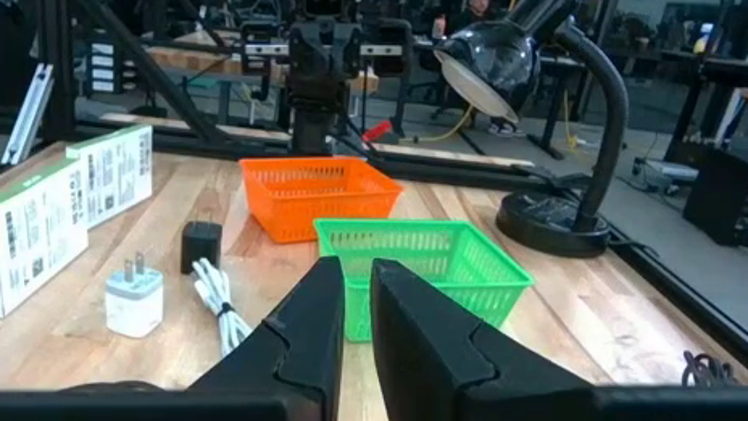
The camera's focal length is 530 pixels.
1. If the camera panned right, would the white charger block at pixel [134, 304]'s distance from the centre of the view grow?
yes
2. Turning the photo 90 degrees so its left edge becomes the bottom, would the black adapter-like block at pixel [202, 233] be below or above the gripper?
below
